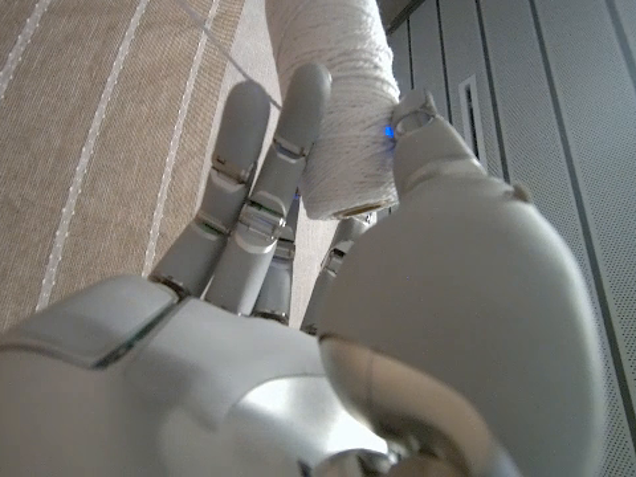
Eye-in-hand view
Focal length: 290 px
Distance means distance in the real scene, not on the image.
The Euclidean distance from the point at (134,318) to the point at (614,251) measures 50 inches.
Of the point at (614,251) and the point at (134,318), nearest the camera position is the point at (134,318).
The straight-line distance between the point at (231,366) and the point at (475,244) is 2 inches.
distance from the point at (85,31) to the point at (620,301) is roughly 55 inches
